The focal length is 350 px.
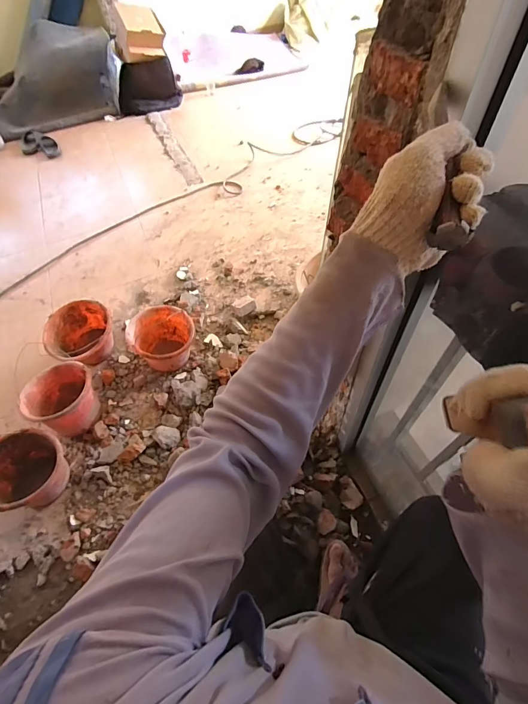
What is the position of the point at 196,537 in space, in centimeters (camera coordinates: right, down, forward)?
(-4.5, 12.3, 23.3)

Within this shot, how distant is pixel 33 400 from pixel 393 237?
126.7cm

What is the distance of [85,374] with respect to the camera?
3.868ft

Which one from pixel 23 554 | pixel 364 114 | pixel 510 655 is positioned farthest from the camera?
pixel 23 554

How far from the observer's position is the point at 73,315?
4.420 feet

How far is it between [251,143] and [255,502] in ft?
8.198

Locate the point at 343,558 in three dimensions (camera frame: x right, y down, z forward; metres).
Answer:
(0.207, 0.533, 0.907)

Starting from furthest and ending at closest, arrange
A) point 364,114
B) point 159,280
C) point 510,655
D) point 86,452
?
point 159,280
point 86,452
point 364,114
point 510,655

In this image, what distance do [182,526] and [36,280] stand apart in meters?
1.880

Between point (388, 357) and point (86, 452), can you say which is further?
point (86, 452)

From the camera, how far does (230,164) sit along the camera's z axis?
221.5 cm

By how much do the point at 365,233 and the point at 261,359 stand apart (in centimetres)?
13.4

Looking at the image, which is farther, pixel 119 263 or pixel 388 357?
pixel 119 263

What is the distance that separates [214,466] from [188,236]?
174.1 cm

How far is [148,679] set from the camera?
0.164 meters

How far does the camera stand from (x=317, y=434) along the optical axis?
1075 mm

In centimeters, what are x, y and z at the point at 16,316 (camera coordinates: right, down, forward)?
(-108.6, -15.6, 154.0)

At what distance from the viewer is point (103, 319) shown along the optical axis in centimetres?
142.2

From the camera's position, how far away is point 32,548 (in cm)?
103.2

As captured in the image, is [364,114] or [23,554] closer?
[364,114]

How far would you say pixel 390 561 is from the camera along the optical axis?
588 millimetres

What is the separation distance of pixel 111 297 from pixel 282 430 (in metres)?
1.549

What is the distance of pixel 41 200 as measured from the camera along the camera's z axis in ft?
6.860
